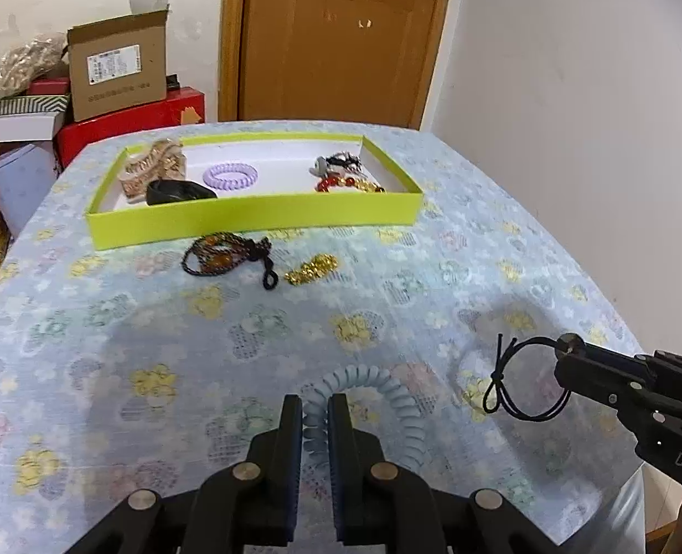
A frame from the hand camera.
In the real scene, the spot at (542, 485) and the spot at (164, 216) are separated by 30.0 cm, point to point.
The spot at (336, 456) lies at roughly 8.2 cm from the camera.
The depth of the spot at (207, 39) exceeds that of the spot at (160, 222) by 54.4 cm.
The spot at (542, 485) is at a depth of 13.7 cm.
From where the picture was taken, the spot at (164, 216) is about 22.2 cm away.
